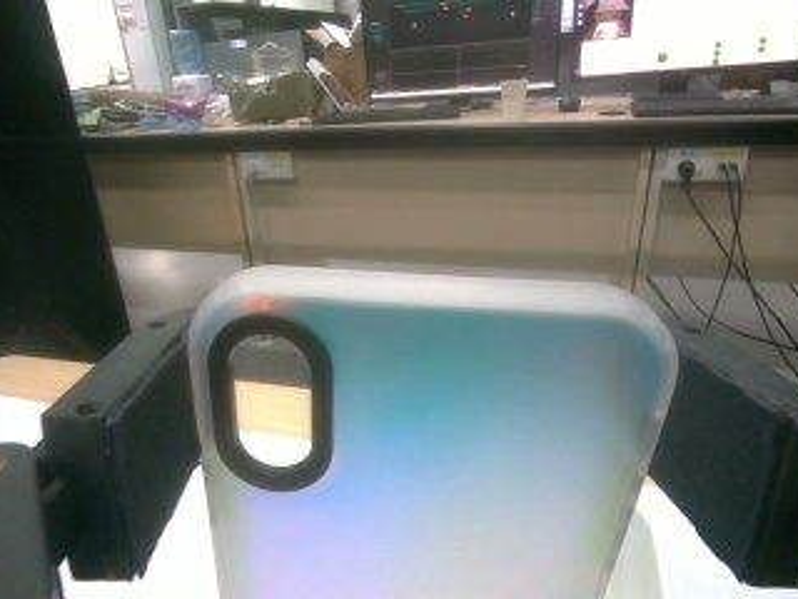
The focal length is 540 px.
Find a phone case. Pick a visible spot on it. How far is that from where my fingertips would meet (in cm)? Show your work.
Where the fingertips would meet: pixel (406, 332), depth ≈ 11.2 cm
Phone case: pixel (435, 438), depth ≈ 8.1 cm
Forward = object depth − fingertip depth = 8.1 − 11.2 = -3.1 cm
Right of the fingertips ≈ 0.2 cm
Down from the fingertips ≈ 1.4 cm
Total distance = √(forward² + right² + down²) = √((-3.1)² + 0.2² + 1.4²) = 3.4 cm
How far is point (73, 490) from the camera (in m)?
0.071
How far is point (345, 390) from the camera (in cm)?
7.9
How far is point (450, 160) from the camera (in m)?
1.540
